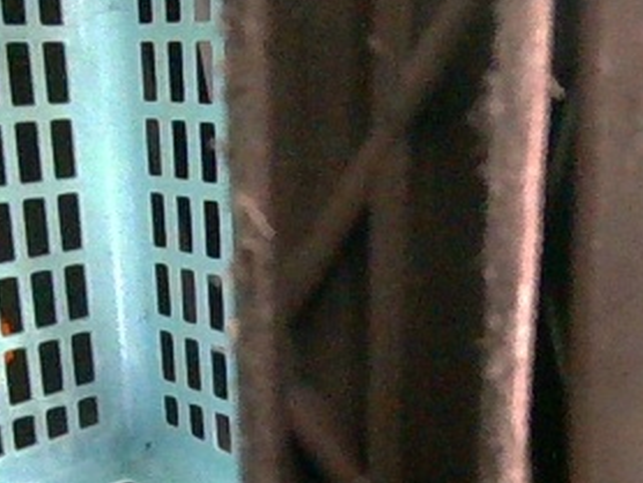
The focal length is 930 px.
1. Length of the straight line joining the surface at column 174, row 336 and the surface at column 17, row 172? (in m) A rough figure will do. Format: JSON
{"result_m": 0.08}
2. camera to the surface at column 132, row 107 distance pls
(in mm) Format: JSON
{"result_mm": 344}
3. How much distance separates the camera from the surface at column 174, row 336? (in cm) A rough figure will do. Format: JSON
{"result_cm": 36}
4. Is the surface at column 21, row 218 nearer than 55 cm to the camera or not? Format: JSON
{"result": true}
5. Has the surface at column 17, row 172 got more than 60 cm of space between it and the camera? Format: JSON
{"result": false}
